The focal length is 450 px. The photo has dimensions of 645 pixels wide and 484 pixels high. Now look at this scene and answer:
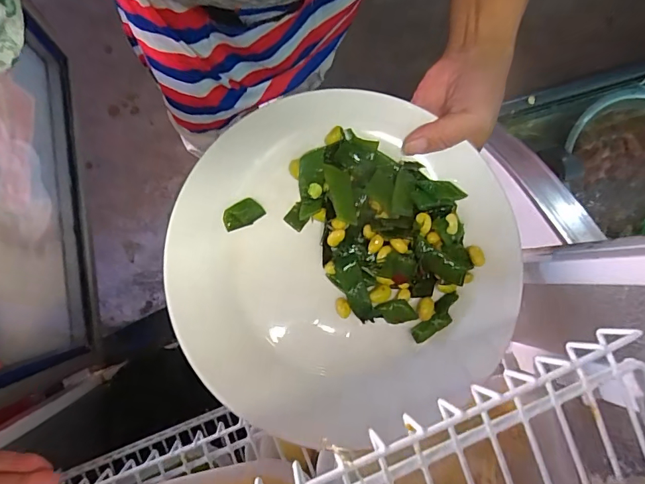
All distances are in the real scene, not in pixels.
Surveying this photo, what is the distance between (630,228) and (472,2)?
696mm

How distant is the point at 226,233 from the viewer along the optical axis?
0.314 m

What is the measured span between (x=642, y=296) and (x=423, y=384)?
0.147 meters

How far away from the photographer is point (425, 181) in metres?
0.325

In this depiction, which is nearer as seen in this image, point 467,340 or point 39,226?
point 467,340

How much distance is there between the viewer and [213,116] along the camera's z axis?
75.0 cm

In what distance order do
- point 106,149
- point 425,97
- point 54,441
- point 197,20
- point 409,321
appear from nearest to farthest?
point 409,321 → point 425,97 → point 197,20 → point 54,441 → point 106,149

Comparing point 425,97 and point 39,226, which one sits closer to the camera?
point 425,97

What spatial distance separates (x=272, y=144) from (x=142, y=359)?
0.599 m

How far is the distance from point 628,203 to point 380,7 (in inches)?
30.77

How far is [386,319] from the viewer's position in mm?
317

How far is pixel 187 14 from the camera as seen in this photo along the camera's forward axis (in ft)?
1.847

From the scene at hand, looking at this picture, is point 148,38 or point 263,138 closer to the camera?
point 263,138

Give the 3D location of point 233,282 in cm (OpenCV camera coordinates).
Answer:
(-6.3, 2.8, 31.4)

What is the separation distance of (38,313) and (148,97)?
2.362ft

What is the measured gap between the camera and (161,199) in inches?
46.32

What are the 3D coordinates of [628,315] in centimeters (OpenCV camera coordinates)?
(18.4, 4.4, 26.4)

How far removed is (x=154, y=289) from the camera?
1.137 meters

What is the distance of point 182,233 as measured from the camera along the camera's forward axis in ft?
0.995

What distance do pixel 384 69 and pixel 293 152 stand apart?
1070mm

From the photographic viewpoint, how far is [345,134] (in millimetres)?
321

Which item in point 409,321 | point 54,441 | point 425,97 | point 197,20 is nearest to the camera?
point 409,321

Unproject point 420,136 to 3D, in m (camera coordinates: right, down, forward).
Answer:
(0.071, -0.076, 0.320)
